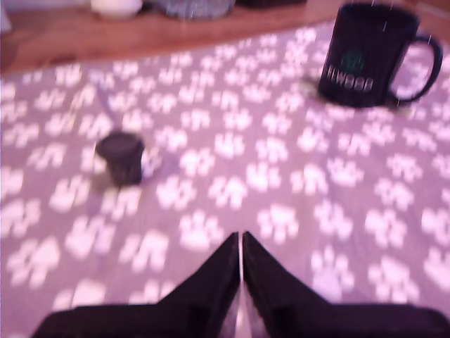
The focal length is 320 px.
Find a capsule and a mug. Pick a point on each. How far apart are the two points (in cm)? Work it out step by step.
Capsule: pixel (122, 157), depth ≈ 23.2 cm
Mug: pixel (371, 53), depth ≈ 32.3 cm
Gap in the image plane ≈ 24.6 cm
Depth gap = 32.3 - 23.2 = 9.1 cm
Distance = √(gap in the image plane² + depth gap²) = √(24.6² + 9.1²) = 26.2 cm
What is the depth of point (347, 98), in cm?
36.0
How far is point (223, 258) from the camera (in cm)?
10.6
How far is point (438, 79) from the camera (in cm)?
42.2
